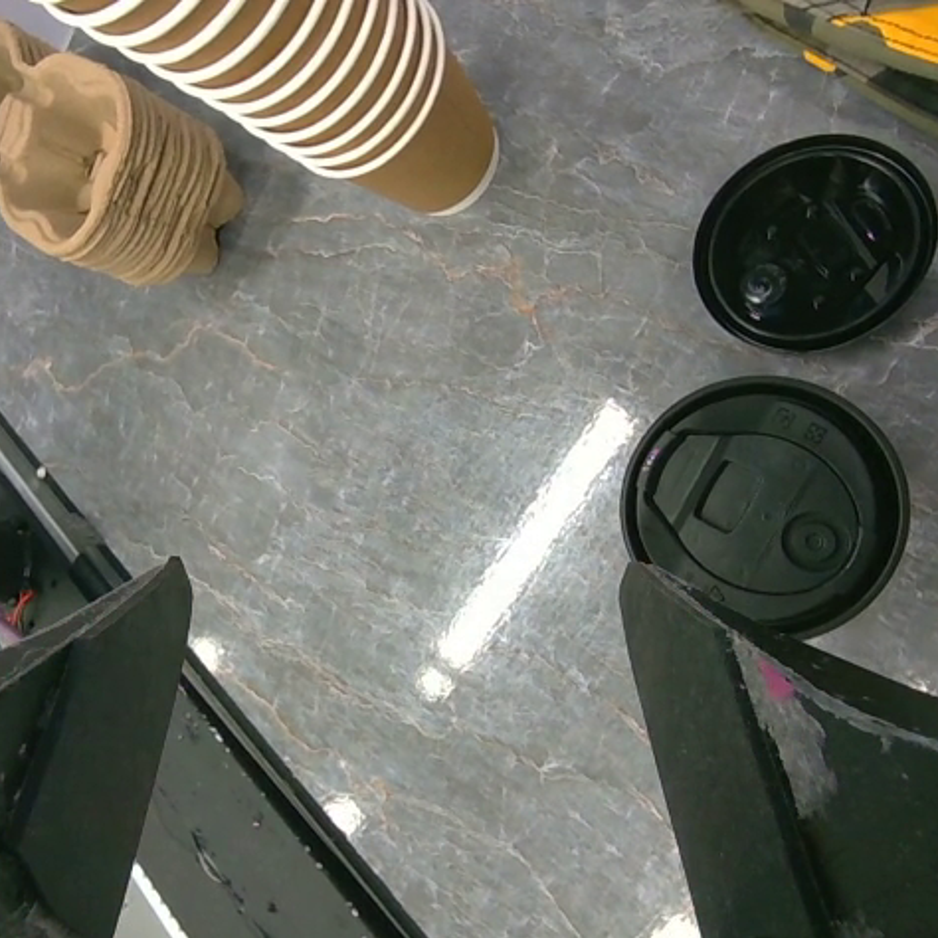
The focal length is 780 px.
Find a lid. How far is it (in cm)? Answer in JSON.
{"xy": [816, 242], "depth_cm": 32.6}
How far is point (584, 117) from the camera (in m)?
0.39
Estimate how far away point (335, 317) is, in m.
0.46
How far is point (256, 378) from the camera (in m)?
0.49
